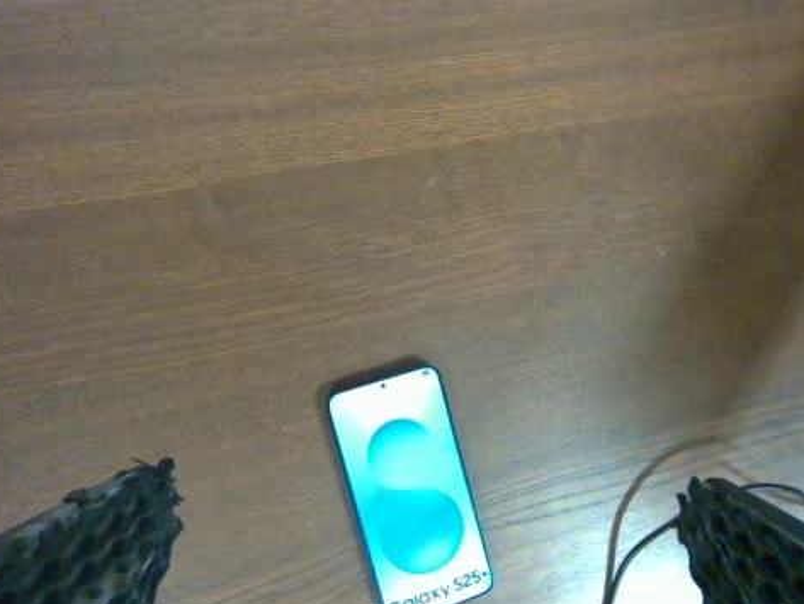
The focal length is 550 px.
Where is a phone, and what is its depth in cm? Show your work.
Location: (395, 434)
Edge pixels: (355, 508), (467, 477)
Size in the image = sqrt((467 - 355)^2 + (508 - 477)^2) = 116 px
Real size ≈ 7.4 cm
Depth = focal length * real size / size in the image = 550 * 7.4 / 116 = 35.1 cm
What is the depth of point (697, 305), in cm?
42.2
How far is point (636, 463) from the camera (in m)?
0.405
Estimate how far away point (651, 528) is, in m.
0.407
